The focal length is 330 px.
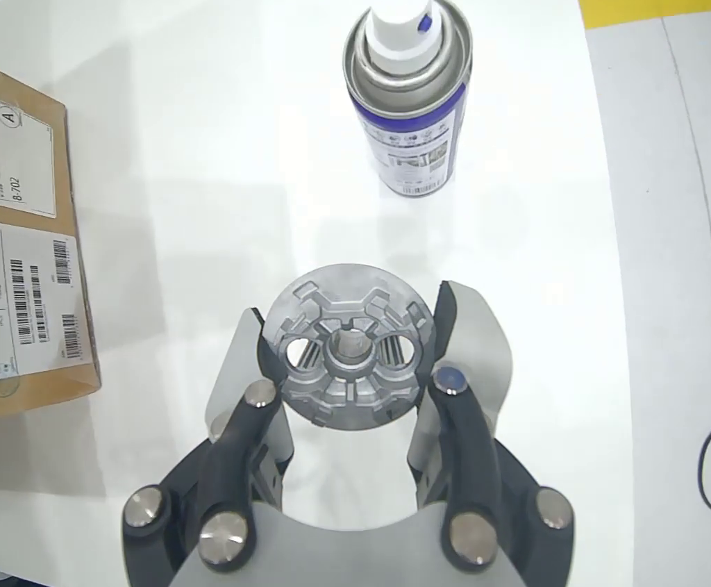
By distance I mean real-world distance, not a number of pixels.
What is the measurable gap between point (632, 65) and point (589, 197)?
2.845ft

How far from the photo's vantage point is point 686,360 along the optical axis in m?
0.67

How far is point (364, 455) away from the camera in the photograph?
0.713 ft

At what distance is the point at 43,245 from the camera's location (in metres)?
0.24

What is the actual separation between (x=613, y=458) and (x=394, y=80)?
0.23 metres

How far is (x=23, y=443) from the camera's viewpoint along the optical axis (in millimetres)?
288

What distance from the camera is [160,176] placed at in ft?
0.80

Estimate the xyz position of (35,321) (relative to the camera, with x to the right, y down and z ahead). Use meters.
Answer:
(-0.229, 0.021, 0.237)

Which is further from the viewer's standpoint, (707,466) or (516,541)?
(707,466)

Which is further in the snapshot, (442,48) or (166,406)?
(166,406)

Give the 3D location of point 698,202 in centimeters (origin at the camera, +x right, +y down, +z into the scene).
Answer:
(75.7, -19.9, 66.8)

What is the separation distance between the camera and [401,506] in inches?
8.40

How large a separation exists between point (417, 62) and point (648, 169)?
89.2 centimetres

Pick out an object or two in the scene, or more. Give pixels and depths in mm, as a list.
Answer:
- upright can (409, 101): 112 mm
- round metal disc (346, 361): 107 mm

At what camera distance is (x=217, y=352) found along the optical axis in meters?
0.24

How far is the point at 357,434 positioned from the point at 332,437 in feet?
0.06

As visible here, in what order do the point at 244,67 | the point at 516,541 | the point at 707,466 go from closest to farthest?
the point at 516,541, the point at 244,67, the point at 707,466

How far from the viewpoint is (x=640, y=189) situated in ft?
2.29
